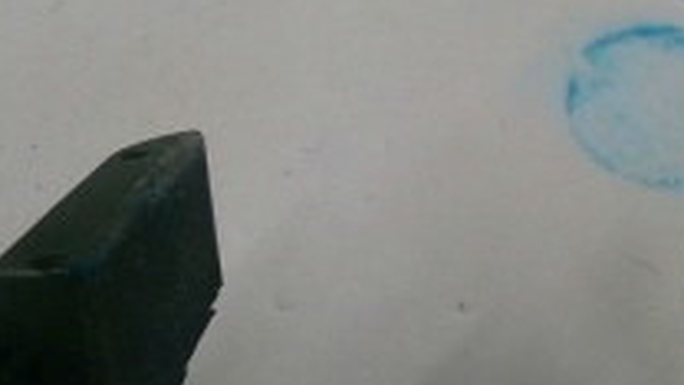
The actual distance between the surface at x=73, y=324 and the surface at x=455, y=281 is close to 8.5 cm.
The actual distance between the surface at x=560, y=350 and the surface at x=646, y=97 is close to 6.7 cm.
The camera sees the surface at x=73, y=333 at a depth of 7.2 cm.
The surface at x=455, y=281 appears at a camera distance of 14.1 cm.
